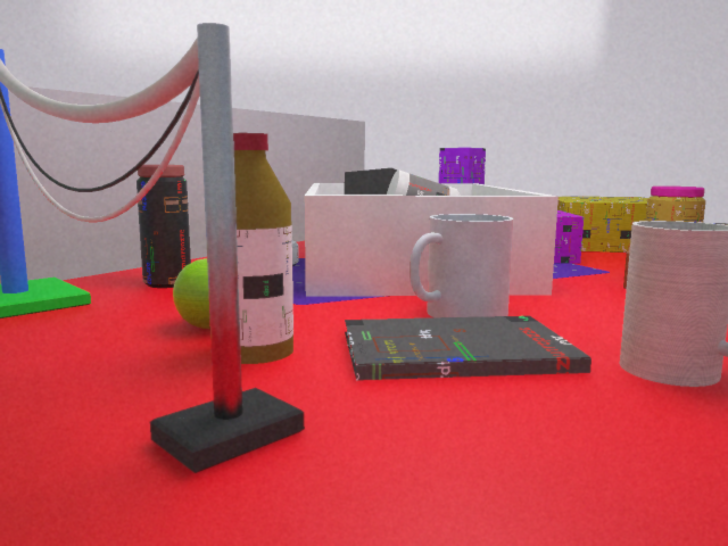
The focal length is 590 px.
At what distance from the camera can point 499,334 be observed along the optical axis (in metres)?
0.509

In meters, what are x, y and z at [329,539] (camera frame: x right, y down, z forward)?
(-0.015, 0.115, 0.252)

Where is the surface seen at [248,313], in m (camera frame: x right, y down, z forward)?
(-0.091, 0.032, 0.461)

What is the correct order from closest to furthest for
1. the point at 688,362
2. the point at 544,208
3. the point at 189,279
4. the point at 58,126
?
the point at 688,362 → the point at 189,279 → the point at 544,208 → the point at 58,126

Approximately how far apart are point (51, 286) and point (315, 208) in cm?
32.0

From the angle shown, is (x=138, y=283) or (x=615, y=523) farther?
(x=138, y=283)

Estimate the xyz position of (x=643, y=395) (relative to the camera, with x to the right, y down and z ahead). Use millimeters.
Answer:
(196, 86, 411)

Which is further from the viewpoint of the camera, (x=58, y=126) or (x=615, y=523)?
(x=58, y=126)

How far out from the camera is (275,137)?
52.63 inches

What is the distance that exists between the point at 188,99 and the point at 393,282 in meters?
0.414

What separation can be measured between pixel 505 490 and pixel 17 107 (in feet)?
2.969

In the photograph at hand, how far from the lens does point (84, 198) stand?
98.0 cm

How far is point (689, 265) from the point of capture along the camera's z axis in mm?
413

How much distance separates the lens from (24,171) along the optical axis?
89.7 cm

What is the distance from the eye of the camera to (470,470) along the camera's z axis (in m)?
0.310

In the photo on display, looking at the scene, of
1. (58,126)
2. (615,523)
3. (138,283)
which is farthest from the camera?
(58,126)

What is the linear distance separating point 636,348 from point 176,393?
34.1 centimetres

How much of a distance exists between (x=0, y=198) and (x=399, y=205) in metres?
0.433

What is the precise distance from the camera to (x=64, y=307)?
2.092ft

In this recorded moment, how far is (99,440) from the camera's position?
0.340 meters

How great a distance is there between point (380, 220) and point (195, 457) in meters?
0.433

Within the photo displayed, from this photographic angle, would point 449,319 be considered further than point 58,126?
No

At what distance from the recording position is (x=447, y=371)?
0.442 metres
